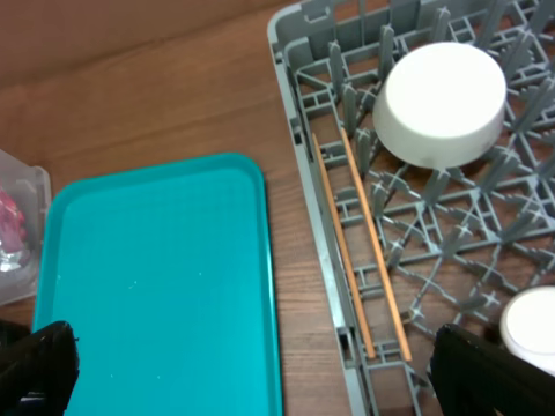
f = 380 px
How far should I advance the hand so its fingertips are level with the chopsticks at (x=374, y=240) (centimeters)? No need to be exact. Number only.
Answer:
25
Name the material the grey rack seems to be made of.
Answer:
Grey plastic
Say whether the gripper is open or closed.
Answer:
The gripper is open.
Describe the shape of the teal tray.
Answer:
It is a rectangle with rounded corners.
